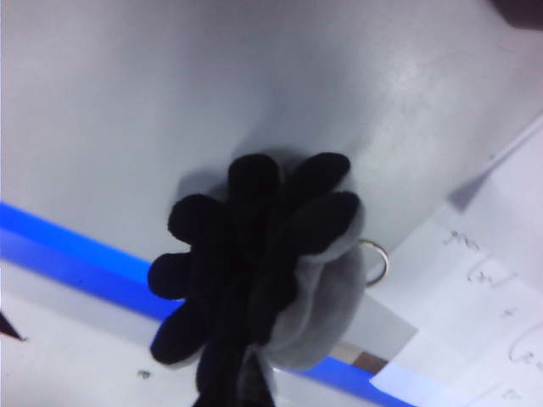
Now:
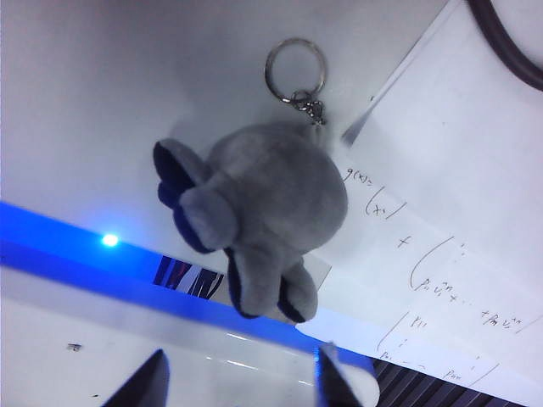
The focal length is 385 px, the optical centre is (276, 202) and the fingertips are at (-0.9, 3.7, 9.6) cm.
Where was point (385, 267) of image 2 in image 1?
[482, 336]
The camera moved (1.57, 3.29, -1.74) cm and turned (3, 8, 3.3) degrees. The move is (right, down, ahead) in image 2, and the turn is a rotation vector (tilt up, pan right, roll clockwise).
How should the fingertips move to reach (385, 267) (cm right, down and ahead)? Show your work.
In image 1: (482, 336)
Lens distortion: small
With the camera's turn undone = (482, 336) rotated by (-3, -8, -3.3) degrees = (428, 340)
Disparity in y = 340 - 267 = 73 px
Pixels from centre = 340 - 202 = 138 px
Depth = (focal length * move down - pixels from centre * move ahead) / disparity = (385 * 3.29 - 138 * (-1.74)) / 73 = (1266.65 - (-240.12)) / 73 = 1506.77 / 73 = 20.6 cm
Right of the camera = (x - centre x) * depth / focal length = (385 - 276) * 20.6 / 385 = 5.8 cm
Down from the camera = (y - centre y) * depth / focal length = (267 - 202) * 20.6 / 385 = 3.5 cm
From the fingertips = (right, down, depth) - fingertips = (5.8, 3.5, 20.6) - (-0.9, 3.7, 9.6) = (6.7, -0.2, 11.0) cm
If I closed now, would that point be between the fingertips? no
